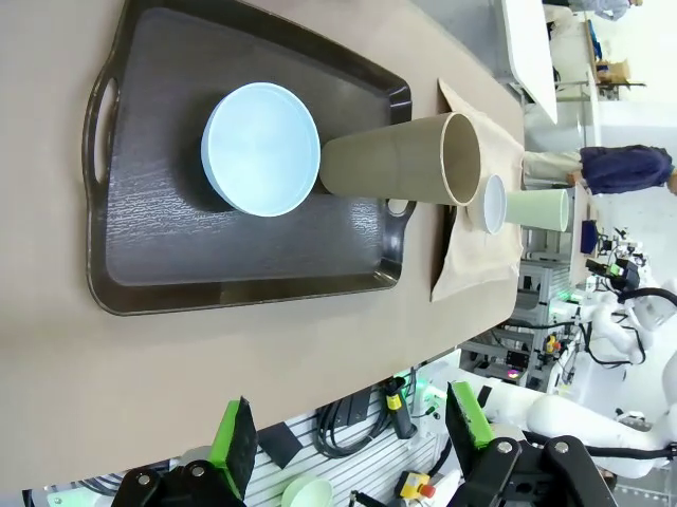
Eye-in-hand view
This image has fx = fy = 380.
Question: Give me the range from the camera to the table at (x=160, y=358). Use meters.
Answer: 0.331

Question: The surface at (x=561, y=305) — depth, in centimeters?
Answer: 198.7

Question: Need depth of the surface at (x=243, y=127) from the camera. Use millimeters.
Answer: 332

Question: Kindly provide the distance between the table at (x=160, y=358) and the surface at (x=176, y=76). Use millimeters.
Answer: 262

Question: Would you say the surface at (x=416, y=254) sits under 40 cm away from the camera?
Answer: no

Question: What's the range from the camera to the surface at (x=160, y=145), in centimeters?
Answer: 30.3

